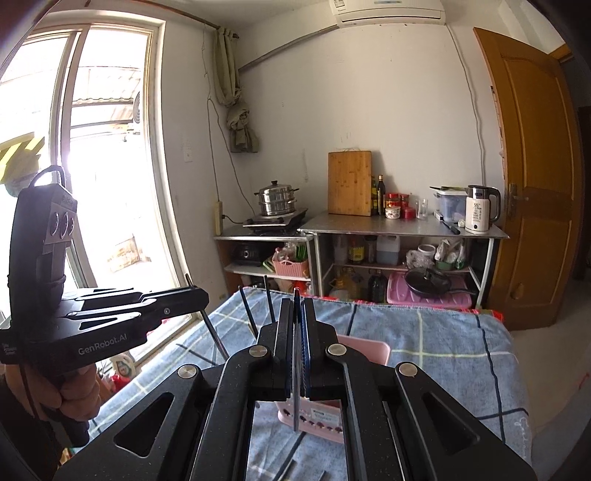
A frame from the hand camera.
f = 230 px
What depth does the camera see the spot at (132, 241) at in m? Round it. Return JSON.
=> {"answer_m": 3.3}
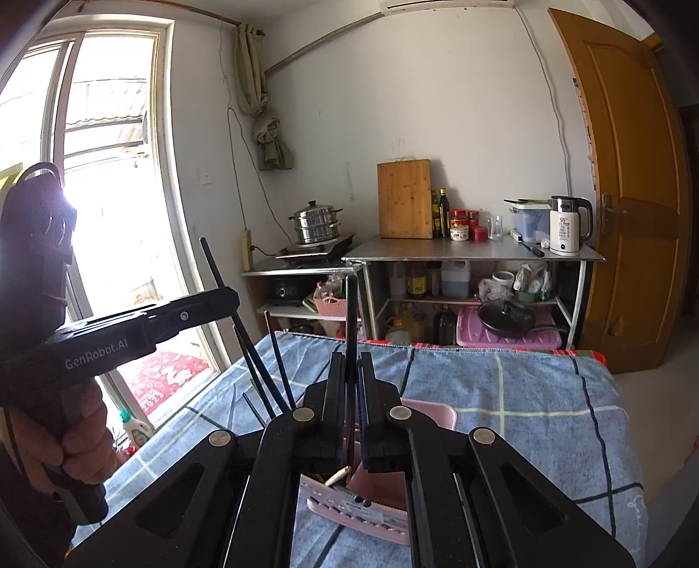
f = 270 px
What depth does the camera see the spot at (535, 266) at in m? Round it. Return JSON.
=> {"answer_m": 1.1}
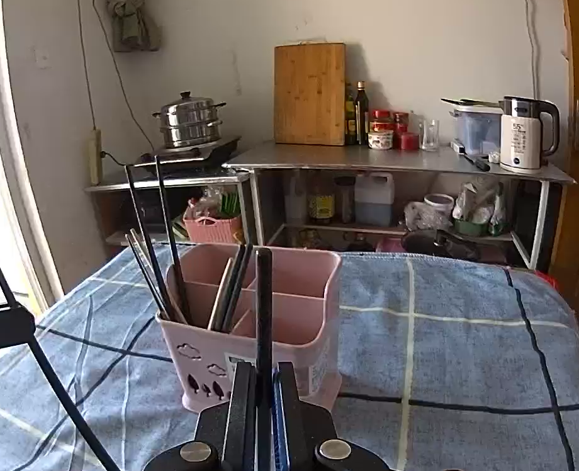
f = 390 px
What depth does the camera see the spot at (359, 237) at in m? Round it. Return JSON.
=> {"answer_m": 1.7}
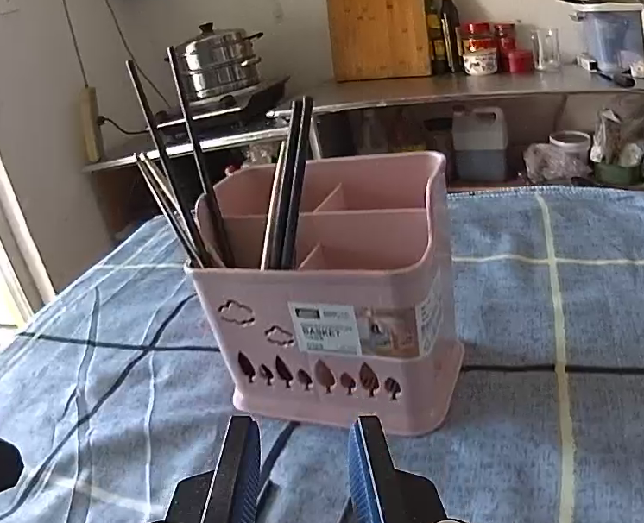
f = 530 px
What depth does the camera see the spot at (325, 305) at in m? Round it. Return JSON.
=> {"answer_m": 0.3}
